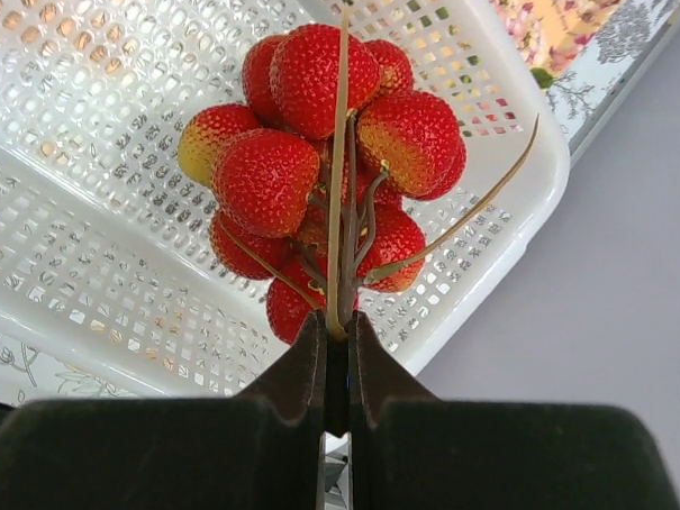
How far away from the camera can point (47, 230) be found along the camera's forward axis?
244mm

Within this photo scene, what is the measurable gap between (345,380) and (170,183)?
236mm

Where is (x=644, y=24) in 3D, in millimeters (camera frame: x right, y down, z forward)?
(271, -205, 389)

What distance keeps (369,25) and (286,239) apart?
0.540 ft

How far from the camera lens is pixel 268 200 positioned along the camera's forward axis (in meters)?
0.15

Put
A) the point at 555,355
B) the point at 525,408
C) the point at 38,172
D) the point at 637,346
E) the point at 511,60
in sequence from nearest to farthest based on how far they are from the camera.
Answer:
1. the point at 525,408
2. the point at 511,60
3. the point at 38,172
4. the point at 637,346
5. the point at 555,355

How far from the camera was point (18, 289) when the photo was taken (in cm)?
20.3

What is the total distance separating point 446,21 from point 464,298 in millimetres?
161

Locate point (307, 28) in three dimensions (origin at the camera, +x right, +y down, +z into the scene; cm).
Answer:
(-1.1, -7.7, 15.0)

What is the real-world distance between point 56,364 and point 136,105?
0.627 ft

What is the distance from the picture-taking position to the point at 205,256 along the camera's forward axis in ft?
1.03

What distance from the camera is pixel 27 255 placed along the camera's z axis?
22.2 cm

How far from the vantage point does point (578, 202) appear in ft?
1.41

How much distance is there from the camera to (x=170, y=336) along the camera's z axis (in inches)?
10.23

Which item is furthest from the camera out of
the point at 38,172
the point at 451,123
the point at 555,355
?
the point at 555,355

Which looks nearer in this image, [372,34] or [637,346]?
[372,34]

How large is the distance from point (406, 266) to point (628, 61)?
0.37 m

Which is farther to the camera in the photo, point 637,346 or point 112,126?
point 637,346

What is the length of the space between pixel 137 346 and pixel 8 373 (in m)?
0.14

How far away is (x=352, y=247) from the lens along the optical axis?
5.76 inches

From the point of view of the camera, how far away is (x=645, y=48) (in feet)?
1.37

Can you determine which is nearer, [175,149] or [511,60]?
[511,60]

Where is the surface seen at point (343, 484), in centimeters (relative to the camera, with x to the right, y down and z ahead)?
(0.4, 24.1, 45.7)
